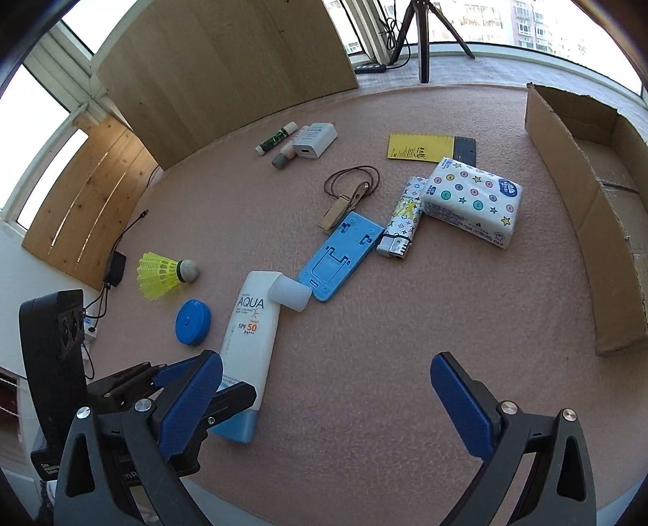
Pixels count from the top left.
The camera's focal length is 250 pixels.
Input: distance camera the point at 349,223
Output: Looks like 20.9 cm.
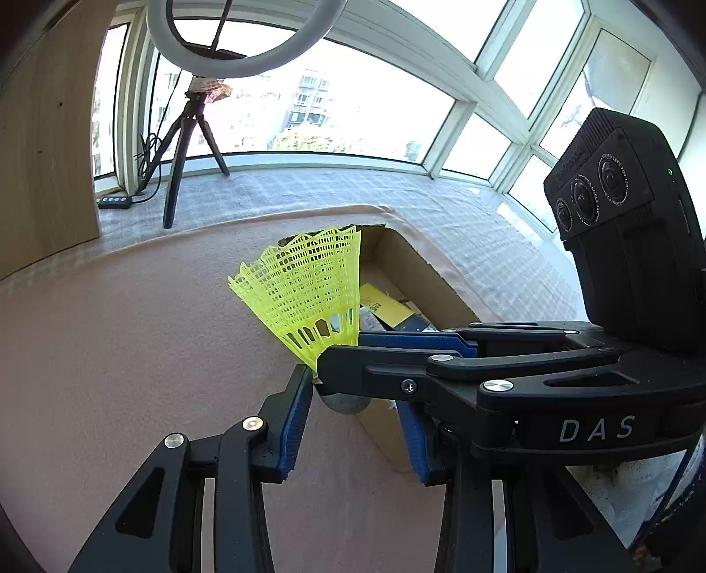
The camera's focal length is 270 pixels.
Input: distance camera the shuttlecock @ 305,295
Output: Looks like 10.7 cm.
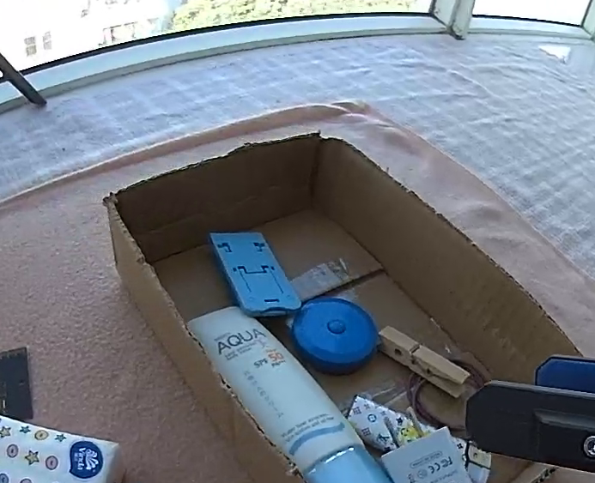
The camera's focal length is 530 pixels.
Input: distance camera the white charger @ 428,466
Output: Looks like 22.1 cm.
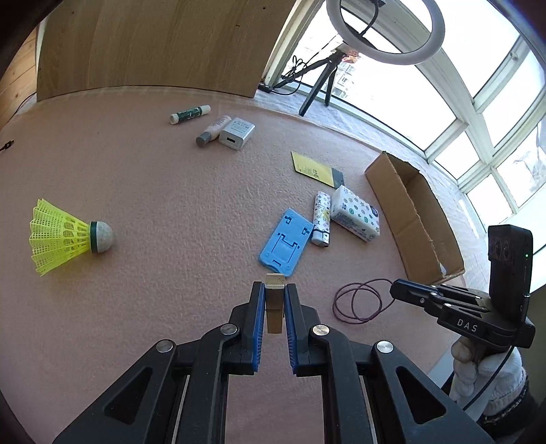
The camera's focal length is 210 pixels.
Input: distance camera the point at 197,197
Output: Looks like 21.1 cm.
